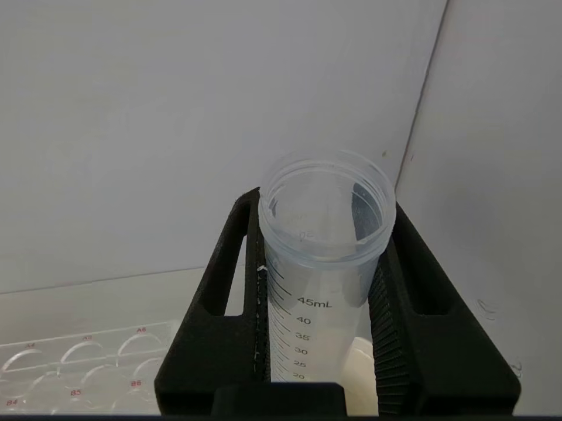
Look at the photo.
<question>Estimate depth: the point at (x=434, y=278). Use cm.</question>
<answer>Roughly 12.3 centimeters.</answer>
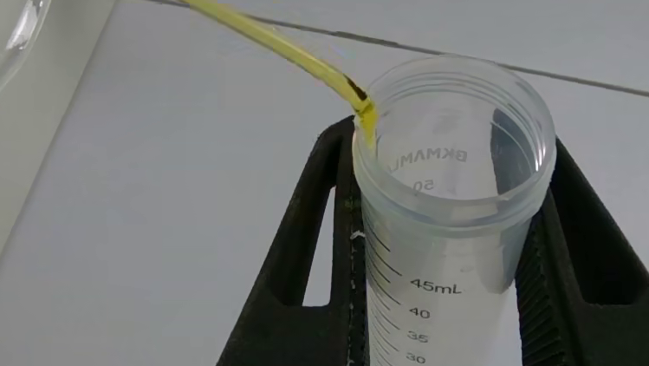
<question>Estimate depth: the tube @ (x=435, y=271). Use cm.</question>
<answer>Roughly 13.6 centimeters.</answer>
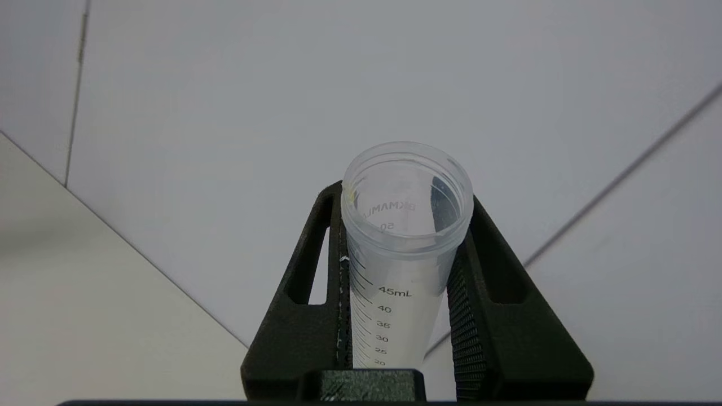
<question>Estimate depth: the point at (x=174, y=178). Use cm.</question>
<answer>Roughly 33.0 centimeters.</answer>
